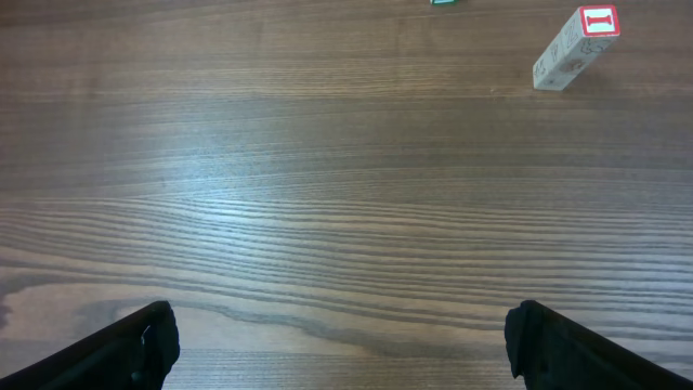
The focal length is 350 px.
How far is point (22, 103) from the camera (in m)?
0.427
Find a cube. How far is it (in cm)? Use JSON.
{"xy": [590, 31], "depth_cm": 29.1}
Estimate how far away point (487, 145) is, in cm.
37.1
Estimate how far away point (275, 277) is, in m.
0.359
